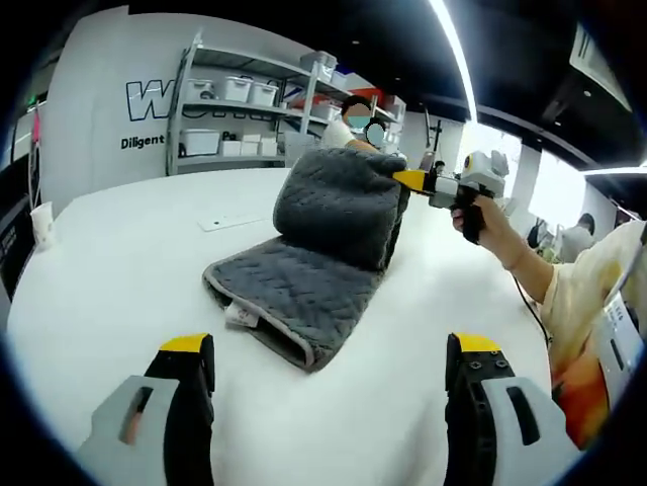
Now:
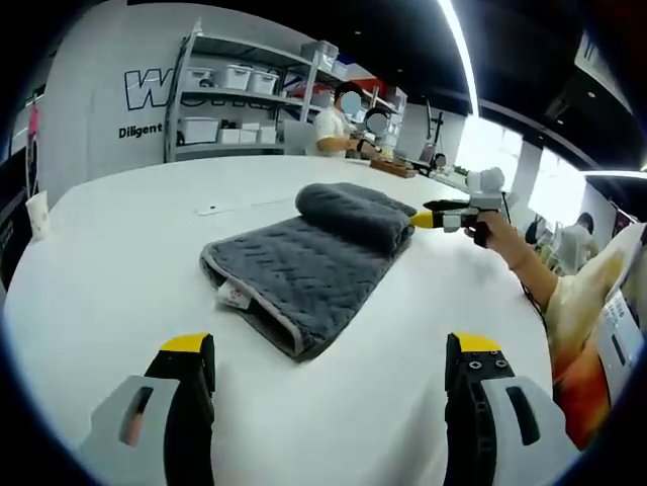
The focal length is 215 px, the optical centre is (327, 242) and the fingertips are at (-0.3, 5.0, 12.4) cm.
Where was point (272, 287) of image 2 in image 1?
[277, 304]
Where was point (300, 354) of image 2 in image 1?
[311, 366]
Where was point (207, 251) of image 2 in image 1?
[210, 273]
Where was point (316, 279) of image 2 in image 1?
[317, 294]
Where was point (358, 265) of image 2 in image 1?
[354, 278]
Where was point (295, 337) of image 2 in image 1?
[306, 350]
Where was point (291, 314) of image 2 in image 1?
[299, 329]
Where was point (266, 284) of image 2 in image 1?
[270, 301]
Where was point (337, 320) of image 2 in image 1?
[340, 331]
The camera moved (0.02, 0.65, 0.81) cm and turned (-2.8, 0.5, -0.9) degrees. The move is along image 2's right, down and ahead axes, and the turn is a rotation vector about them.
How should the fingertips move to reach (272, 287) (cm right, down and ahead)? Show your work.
Same point in image 1: (277, 304)
Lens distortion: small
Corrected for the turn = (277, 304) rotated by (2.8, -0.5, 0.9) degrees = (275, 292)
Shift in y = 292 - 287 = 5 px, too small to triangulate
Estimated depth ≈ 19.4 cm
Right of the camera ≈ -5.2 cm
Down from the camera ≈ 4.2 cm
Offset = (right, down, depth) - fingertips = (-5.2, 4.2, 19.4) - (-0.3, 5.0, 12.4) = (-4.9, -0.8, 7.0) cm
Between the fingers? no
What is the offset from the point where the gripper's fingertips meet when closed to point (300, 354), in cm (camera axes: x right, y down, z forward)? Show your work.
Same point in image 1: (311, 366)
Lens distortion: too large to triangulate
Estimated depth ≈ 14.9 cm
Right of the camera ≈ -2.1 cm
Down from the camera ≈ 8.7 cm
Offset = (right, down, depth) - fingertips = (-2.1, 8.7, 14.9) - (-0.3, 5.0, 12.4) = (-1.8, 3.7, 2.5) cm
Between the fingers? no
